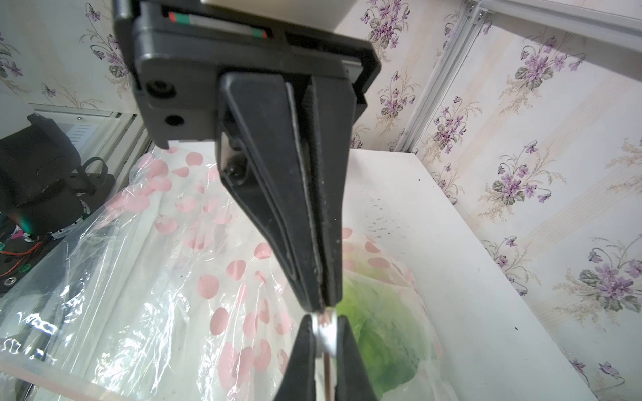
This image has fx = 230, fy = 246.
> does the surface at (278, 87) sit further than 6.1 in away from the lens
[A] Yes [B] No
B
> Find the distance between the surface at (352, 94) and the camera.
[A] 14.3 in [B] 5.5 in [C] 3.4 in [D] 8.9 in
C
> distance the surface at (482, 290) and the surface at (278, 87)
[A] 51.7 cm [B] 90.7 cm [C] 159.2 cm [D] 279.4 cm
A
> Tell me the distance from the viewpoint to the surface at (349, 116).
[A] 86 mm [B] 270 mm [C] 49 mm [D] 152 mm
A
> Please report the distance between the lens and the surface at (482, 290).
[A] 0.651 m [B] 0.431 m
B
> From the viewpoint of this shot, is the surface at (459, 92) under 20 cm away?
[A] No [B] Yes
A
